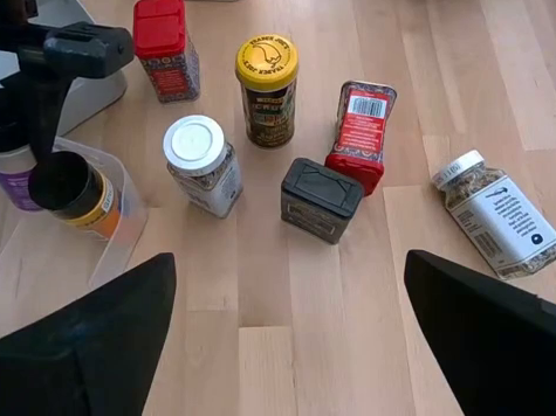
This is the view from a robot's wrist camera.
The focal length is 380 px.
What's the depth of the tabletop located at (371, 334) in this frame? (in cm)
Answer: 32.2
How far does the camera sit from the red box located at (362, 133)? (in cm)
Answer: 31.1
wondering how long the toppled jar located at (495, 214) is
(in cm)
Answer: 10.6
